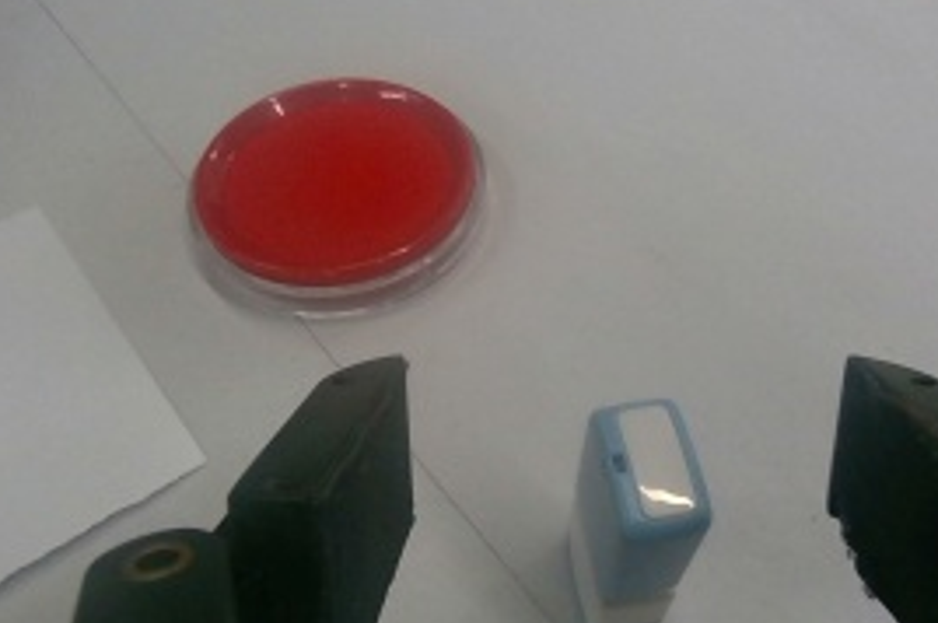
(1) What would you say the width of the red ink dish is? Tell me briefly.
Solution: The true width of the red ink dish is 7.5 centimetres.
